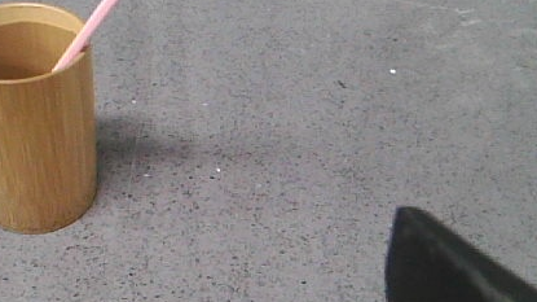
Query: Looking across the image horizontally, which side of the bamboo holder located at 26,118 are the gripper fingers on?
a) right b) left
Result: a
Query: Would a 0.1 meters advance of the gripper push its fingertips past the spot where they're even with the bamboo holder located at 26,118?
a) No b) Yes
Result: a
